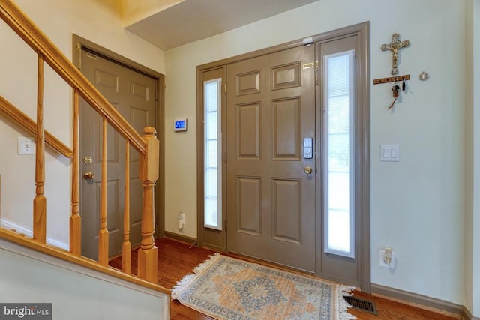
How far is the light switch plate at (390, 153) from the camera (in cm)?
158.1
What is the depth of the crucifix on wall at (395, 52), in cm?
154.9
